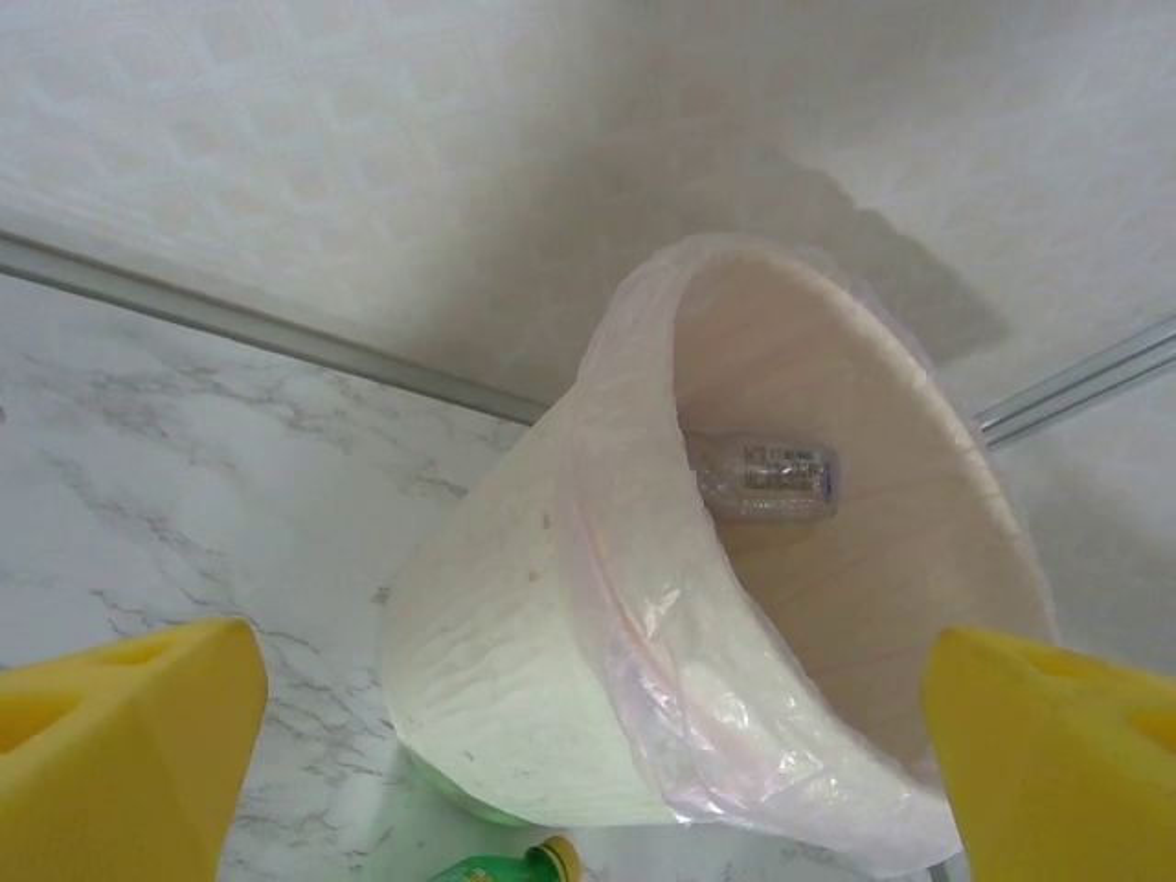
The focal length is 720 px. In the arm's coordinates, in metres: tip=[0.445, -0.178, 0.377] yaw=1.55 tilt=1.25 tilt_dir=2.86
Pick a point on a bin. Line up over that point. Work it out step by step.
Bin: pixel (533, 645)
Spot straight below the gripper: (115, 872)
Error right in the image: about 0.103 m
Error up in the image: about 0.079 m
Image right, in the arm's axes = (cos(yaw), sin(yaw)) = (cos(1.55), sin(1.55)) = (0.021, 1.000)
Image up, in the arm's axes = (-sin(yaw), cos(yaw)) = (-1.000, 0.021)
Move = error right * image right + error up * image up = 0.103 * (0.021, 1.000) + 0.079 * (-1.000, 0.021) = (-0.077, 0.105) m
Goal = tip + move = (0.445, -0.178) + (-0.077, 0.105) = (0.368, -0.073) m
Distance to move = sqrt((-0.077)^2 + 0.105^2) = 0.130 m
Lined up already (within 0.02 m)? 0.130 >= 0.02, so no
